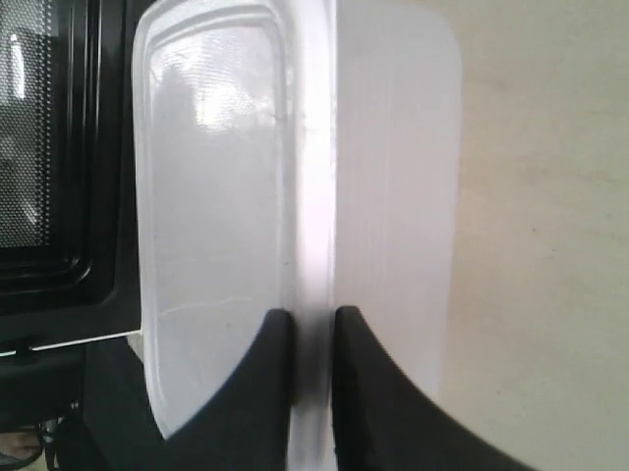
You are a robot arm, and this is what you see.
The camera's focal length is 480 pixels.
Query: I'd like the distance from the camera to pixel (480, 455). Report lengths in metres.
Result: 0.062
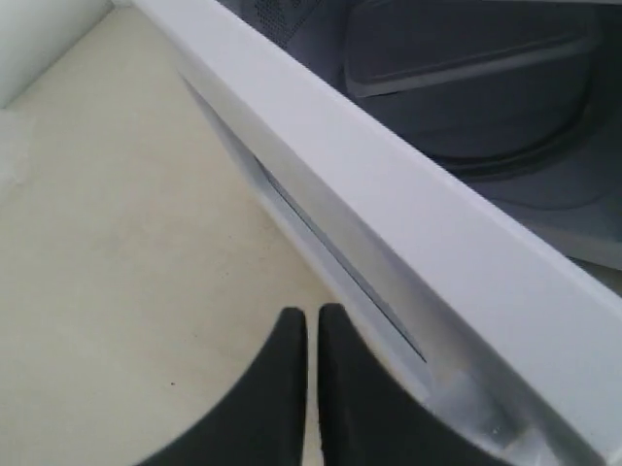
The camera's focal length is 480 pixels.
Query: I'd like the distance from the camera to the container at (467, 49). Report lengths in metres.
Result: 0.382
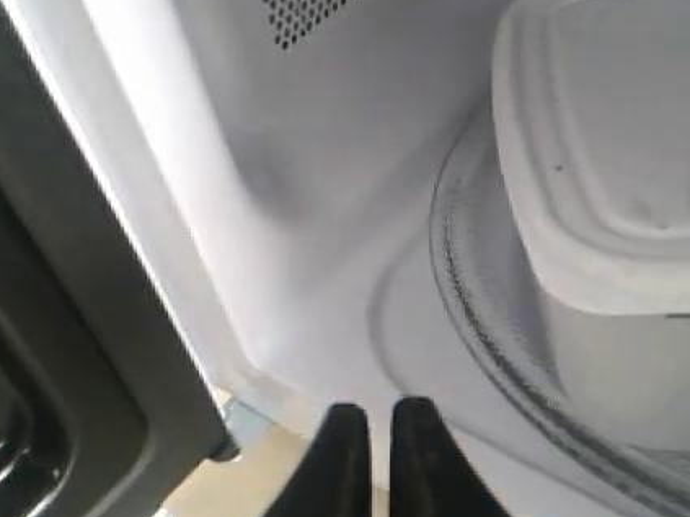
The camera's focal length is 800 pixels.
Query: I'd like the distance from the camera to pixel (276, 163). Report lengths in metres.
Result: 0.256
